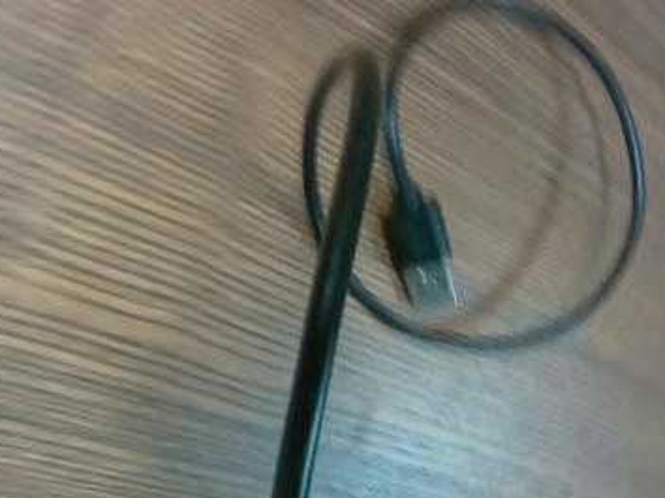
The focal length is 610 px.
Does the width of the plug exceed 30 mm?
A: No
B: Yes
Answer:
A: No
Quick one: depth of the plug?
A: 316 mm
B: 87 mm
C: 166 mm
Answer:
C: 166 mm
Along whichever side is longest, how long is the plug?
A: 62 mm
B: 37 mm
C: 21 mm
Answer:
B: 37 mm
